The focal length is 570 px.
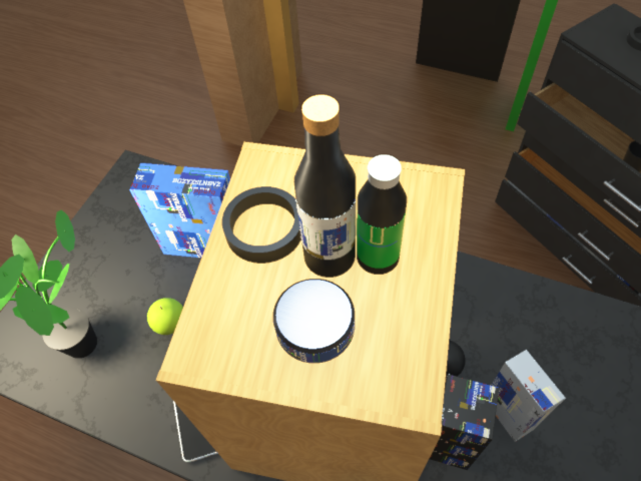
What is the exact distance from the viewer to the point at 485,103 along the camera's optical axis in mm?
2685

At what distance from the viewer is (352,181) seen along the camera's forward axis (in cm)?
53.3

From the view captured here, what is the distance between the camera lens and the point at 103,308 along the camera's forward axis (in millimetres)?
1135

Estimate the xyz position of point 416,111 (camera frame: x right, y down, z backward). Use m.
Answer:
(0.449, -0.604, -2.677)

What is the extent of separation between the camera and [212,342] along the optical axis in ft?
1.997

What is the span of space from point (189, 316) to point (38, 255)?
1986 millimetres

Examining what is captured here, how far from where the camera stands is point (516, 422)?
0.918 m

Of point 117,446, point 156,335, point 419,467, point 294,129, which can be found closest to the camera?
point 419,467

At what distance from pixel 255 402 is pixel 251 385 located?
0.018 metres

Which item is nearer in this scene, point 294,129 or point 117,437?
point 117,437

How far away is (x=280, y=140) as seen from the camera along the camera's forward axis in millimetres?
2617

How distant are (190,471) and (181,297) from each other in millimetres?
335

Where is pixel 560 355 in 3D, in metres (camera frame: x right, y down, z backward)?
(0.437, 0.209, -1.039)

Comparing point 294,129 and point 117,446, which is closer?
point 117,446

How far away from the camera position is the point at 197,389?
0.584m

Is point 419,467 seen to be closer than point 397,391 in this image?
No

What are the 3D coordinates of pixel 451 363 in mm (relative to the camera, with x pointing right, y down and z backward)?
(223, 209, -973)

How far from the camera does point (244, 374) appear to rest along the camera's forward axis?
1.928 feet

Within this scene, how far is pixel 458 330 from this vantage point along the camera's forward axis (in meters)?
1.075

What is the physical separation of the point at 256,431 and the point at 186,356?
15.3 cm

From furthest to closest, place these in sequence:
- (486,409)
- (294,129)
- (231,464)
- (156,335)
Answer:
(294,129) > (156,335) > (231,464) > (486,409)

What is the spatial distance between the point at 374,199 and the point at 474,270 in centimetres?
66.1

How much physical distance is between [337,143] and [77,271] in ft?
2.883
